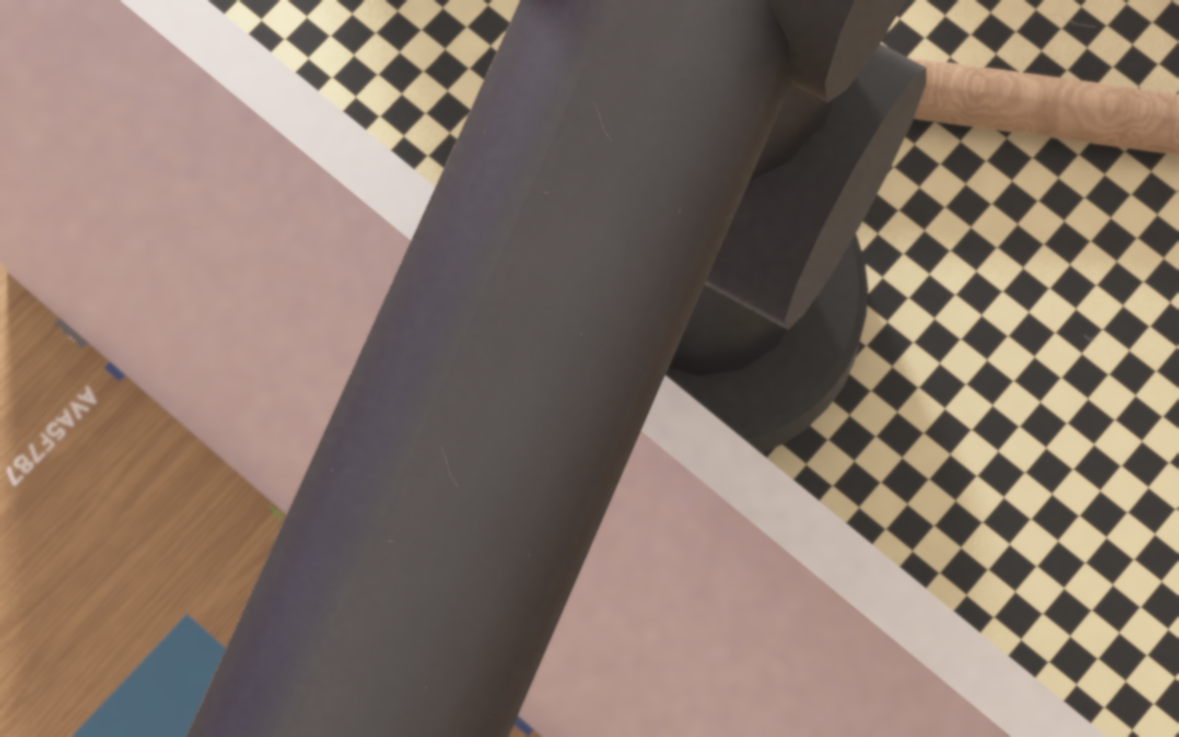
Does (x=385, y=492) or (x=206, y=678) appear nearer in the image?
(x=385, y=492)

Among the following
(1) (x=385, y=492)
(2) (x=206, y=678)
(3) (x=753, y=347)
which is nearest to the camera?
(1) (x=385, y=492)

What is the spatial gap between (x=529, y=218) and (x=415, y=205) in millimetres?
238

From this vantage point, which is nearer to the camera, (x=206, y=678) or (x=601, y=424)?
(x=601, y=424)

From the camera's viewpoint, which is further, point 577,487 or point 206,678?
point 206,678

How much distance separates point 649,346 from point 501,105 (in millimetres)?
74

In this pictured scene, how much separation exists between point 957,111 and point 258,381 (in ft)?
1.44

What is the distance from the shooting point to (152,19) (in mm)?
935

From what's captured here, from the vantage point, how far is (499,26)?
1.15 m

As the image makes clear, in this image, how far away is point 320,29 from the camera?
3.759 feet

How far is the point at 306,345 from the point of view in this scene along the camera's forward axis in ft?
3.95

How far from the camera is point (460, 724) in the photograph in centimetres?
66.8

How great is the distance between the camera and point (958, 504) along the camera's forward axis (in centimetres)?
107.6

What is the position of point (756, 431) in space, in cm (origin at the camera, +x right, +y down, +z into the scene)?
(6.6, 2.5, 105.2)

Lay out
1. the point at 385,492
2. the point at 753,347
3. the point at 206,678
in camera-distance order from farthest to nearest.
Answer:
the point at 206,678 → the point at 753,347 → the point at 385,492

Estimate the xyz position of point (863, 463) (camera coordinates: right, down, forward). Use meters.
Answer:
(0.111, 0.039, 1.082)

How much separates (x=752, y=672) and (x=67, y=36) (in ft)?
1.21

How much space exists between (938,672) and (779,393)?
21.8 centimetres

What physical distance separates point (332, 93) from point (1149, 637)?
408 mm

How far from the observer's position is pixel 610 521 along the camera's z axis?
1.03 m

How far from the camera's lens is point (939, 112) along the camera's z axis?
1.11 m

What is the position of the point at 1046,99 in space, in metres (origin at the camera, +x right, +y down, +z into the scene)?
(0.190, -0.112, 1.104)

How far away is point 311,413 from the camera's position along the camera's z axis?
133.8 cm
